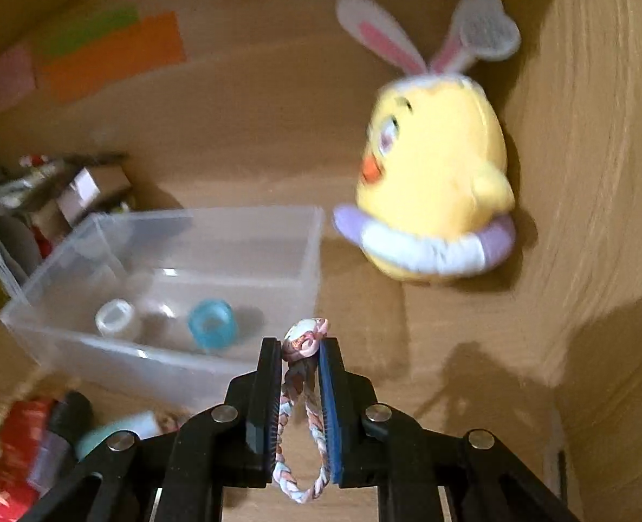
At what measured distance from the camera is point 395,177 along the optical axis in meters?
0.236

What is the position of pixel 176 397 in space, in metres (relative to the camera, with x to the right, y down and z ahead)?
(-0.097, 0.093, 0.198)

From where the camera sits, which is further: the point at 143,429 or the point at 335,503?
the point at 143,429

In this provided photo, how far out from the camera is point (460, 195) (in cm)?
21.6

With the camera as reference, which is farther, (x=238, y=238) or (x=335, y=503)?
(x=238, y=238)

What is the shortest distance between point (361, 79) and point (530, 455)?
362 millimetres

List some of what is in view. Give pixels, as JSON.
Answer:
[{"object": "braided pastel bracelet", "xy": [298, 427]}]

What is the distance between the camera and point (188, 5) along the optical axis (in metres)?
0.257

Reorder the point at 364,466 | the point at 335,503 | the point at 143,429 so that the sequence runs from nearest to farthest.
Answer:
the point at 364,466
the point at 335,503
the point at 143,429

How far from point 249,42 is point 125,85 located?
160 millimetres

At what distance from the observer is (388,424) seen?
0.235ft

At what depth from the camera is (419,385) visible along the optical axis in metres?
0.219

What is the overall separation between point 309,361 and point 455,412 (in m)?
0.142

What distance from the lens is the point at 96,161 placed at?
1.065 ft

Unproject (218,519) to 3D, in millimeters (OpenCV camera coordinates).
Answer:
(-18, 47, 46)

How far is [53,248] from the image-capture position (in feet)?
1.066

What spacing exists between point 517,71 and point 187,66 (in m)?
0.329

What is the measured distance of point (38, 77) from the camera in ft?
0.915
